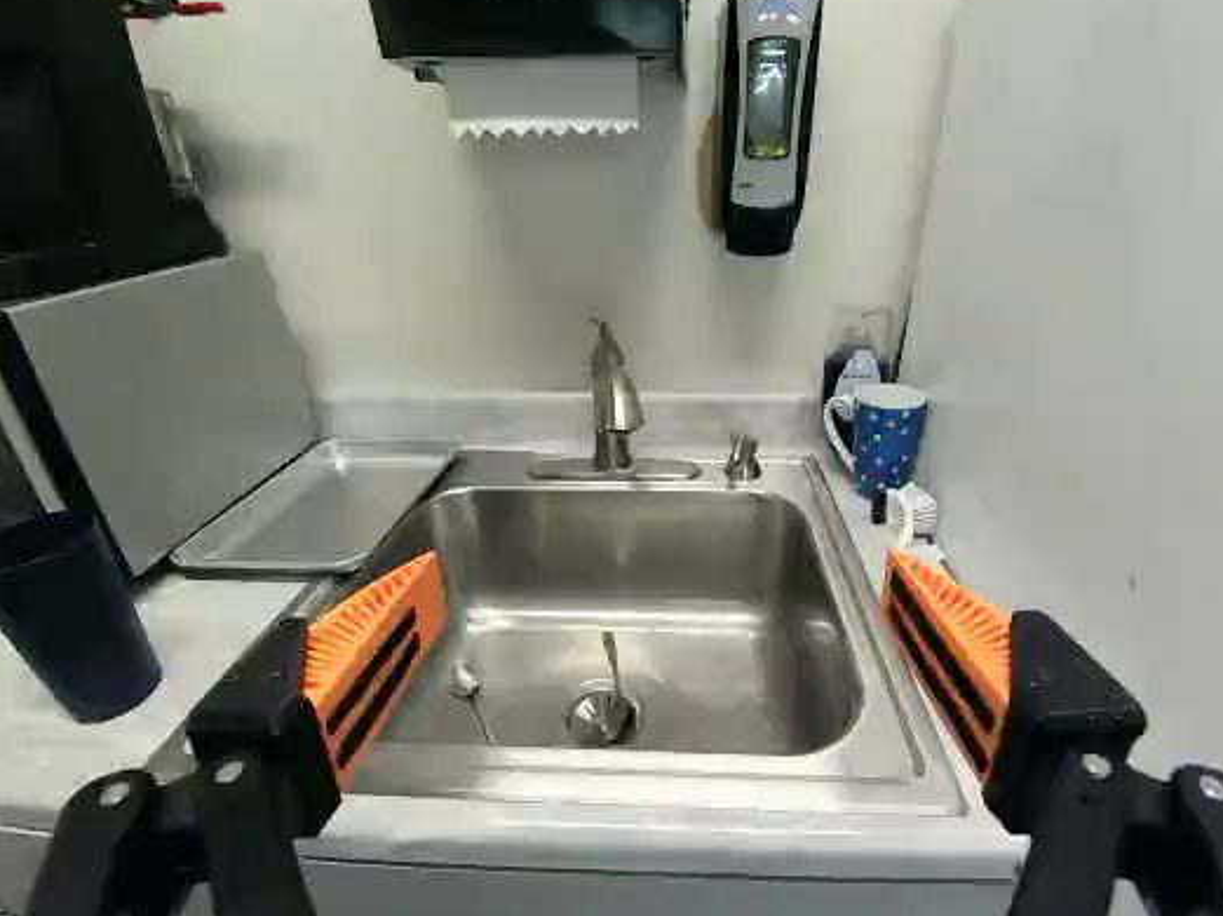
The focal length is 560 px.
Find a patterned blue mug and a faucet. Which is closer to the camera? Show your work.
Patterned blue mug: at (888, 414), depth: about 69.9 cm
Faucet: at (618, 402), depth: about 61.9 cm
Comparison: 61.9 < 69.9
Closer to the camera: faucet
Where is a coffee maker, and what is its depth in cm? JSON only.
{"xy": [29, 182], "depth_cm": 54.3}
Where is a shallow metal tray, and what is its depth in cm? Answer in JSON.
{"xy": [315, 520], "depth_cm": 74.5}
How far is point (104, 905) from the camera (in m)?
0.082
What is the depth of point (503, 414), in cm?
91.3
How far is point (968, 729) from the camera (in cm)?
13.1
